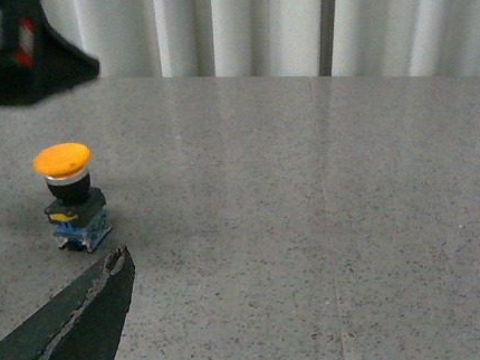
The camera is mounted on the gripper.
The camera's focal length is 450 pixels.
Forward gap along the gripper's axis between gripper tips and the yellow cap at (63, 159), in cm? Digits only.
19.2
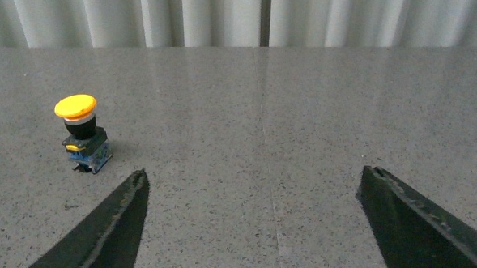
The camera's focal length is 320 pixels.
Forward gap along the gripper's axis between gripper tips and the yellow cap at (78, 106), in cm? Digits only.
19.2
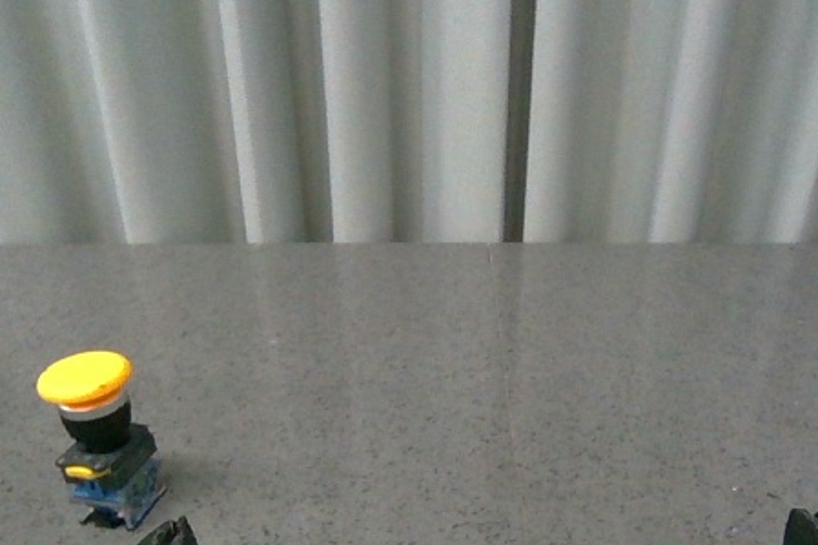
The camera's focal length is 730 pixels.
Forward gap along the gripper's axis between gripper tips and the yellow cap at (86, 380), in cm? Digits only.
18.9
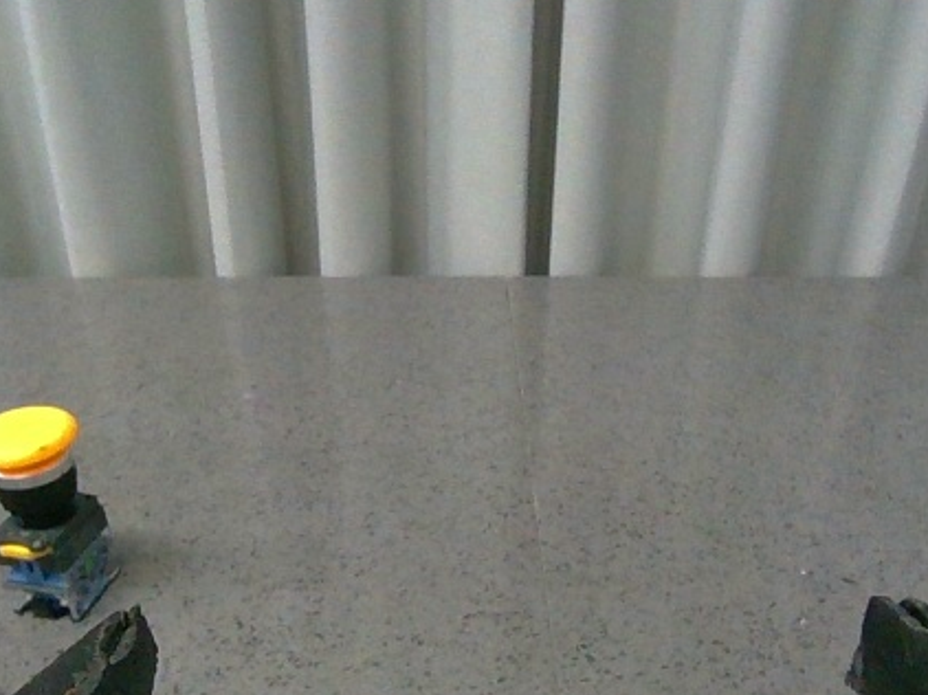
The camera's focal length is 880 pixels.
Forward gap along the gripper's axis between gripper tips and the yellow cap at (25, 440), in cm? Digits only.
19.0
